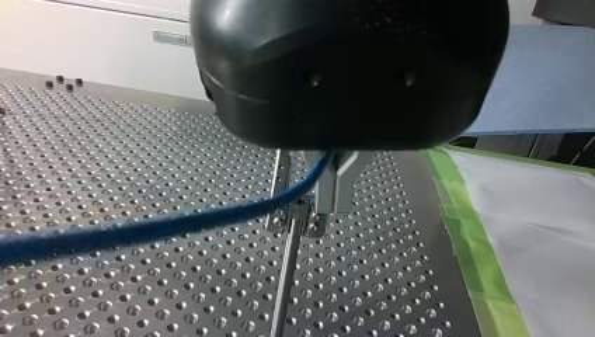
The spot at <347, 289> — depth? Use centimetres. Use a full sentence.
In this image, the depth of the spot at <347, 289> is roughly 34.8cm.
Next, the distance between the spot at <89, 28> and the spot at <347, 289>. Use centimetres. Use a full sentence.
The distance separating the spot at <89, 28> and the spot at <347, 289> is roughly 103.2cm.
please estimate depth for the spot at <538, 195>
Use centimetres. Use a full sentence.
Relative to the camera, the spot at <538, 195> sits at a depth of 57.1cm.
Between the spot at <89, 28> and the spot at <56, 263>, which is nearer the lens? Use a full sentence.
Of the two, the spot at <56, 263> and the spot at <89, 28>, the one nearest the camera is the spot at <56, 263>.
